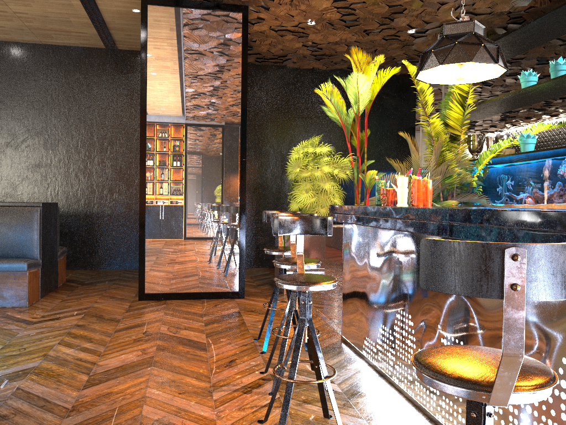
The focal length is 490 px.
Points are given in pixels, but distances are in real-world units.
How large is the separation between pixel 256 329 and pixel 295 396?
159 cm

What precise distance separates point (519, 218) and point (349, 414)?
153 centimetres

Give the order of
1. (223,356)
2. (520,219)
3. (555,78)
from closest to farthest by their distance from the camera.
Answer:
(520,219)
(223,356)
(555,78)

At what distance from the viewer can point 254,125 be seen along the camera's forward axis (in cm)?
875

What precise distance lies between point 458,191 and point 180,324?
4.63 m

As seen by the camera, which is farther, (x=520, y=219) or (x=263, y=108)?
(x=263, y=108)

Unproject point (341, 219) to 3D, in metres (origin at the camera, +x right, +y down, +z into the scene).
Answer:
(0.47, 0.06, 3.92)

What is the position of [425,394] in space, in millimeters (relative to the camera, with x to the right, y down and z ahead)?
(801, 1025, 2758)

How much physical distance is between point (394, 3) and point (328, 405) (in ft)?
16.3

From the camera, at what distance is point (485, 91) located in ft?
34.3

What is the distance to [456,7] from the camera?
242 inches

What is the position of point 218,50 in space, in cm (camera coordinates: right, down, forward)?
(-78, -194, 589)

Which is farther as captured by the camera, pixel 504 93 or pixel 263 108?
pixel 504 93

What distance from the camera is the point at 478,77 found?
3.54 metres

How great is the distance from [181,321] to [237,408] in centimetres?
213

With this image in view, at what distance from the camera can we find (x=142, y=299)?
5768mm

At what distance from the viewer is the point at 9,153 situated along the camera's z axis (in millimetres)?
8000

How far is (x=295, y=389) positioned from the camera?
3092 mm

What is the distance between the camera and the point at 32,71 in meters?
8.03

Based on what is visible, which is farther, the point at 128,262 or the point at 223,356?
the point at 128,262

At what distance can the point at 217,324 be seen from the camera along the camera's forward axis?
15.4 feet

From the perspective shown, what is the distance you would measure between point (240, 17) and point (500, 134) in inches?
157

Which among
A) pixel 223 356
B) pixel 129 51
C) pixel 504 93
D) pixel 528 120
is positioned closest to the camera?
pixel 223 356
